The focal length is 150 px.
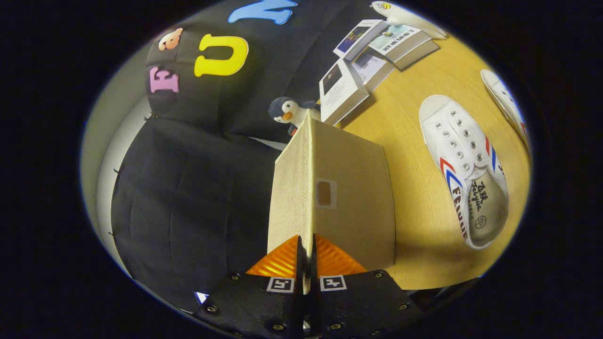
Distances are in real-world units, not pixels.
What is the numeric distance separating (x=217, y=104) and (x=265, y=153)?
1.812 feet

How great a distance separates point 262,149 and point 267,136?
12.6cm

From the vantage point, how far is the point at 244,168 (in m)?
1.00

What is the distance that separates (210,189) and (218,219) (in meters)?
0.22

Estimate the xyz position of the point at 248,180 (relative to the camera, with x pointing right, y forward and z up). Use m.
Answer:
(-0.386, 0.987, -0.035)

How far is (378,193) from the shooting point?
0.735 feet

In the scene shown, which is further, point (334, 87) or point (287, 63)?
point (287, 63)

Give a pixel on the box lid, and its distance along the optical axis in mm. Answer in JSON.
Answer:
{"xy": [330, 188], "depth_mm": 176}

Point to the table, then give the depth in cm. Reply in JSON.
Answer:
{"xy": [414, 245], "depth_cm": 18.5}

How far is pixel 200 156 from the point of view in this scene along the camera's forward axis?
86.5 cm

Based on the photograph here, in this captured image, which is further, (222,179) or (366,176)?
(222,179)

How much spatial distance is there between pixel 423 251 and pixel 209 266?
95.6 centimetres

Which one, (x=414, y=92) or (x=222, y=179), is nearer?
(x=414, y=92)

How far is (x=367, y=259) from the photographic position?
0.17 metres

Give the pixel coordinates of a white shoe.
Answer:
[466, 169]

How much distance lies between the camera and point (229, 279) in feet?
0.20

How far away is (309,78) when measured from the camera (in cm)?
64.2

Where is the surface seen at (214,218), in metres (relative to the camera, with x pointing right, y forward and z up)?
(-0.541, 0.763, -0.291)

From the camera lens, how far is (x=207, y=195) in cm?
80.1

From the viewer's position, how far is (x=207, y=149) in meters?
0.91

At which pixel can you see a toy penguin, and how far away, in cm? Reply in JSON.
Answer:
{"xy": [287, 112], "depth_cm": 46.4}
